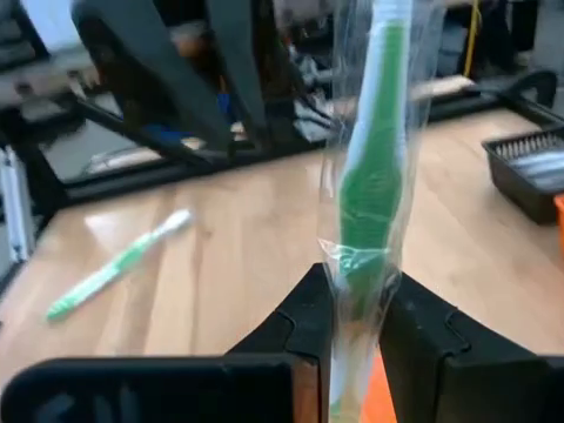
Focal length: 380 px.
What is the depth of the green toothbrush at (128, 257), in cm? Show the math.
Real size ≈ 19.1 cm
Edge pixels: (49, 319), (188, 211)
Size in the image = √((188 − 49)² + (319 − 211)²) = 176 px
Distance = focal length × real size / size in the image = 380 × 19.1 / 176 = 41.2 cm
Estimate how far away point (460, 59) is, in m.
3.002
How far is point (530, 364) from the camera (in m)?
0.039
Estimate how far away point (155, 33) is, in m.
0.145
